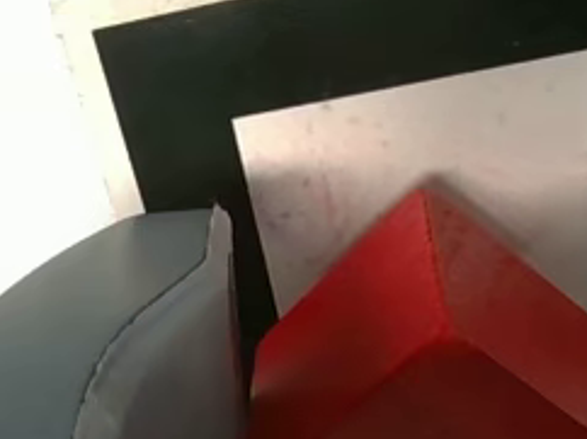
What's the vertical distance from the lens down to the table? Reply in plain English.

The camera is 14.6 centimeters above the table.

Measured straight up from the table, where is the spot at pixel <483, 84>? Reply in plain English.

Relative to the table, the height of the spot at pixel <483, 84> is 0.0 centimeters.

